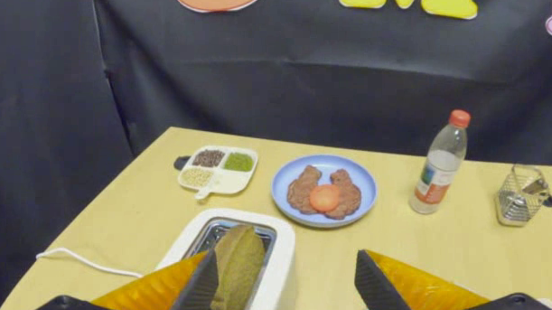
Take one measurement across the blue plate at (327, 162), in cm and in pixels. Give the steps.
Physical size ≈ 20.7 cm
Edges: (272, 191), (377, 191)
Size in the image = 377 - 272 = 105 px
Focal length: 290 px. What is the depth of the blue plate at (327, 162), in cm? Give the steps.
Distance from the camera = focal length · physical size / size in the image = 290 · 20.7 / 105 = 57.2 cm
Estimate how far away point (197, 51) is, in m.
0.75
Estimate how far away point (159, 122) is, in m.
0.87
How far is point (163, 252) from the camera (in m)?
0.42
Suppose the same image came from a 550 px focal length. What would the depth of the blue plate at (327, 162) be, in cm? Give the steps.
Distance from the camera = focal length · physical size / size in the image = 550 · 20.7 / 105 = 108.4 cm
